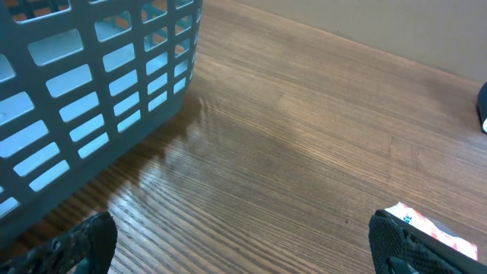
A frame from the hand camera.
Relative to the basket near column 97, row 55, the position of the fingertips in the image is lower.
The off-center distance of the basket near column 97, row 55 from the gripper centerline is 9.1 centimetres left.
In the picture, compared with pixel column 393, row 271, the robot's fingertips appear higher.
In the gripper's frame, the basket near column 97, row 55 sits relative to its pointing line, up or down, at 5.1 centimetres up.
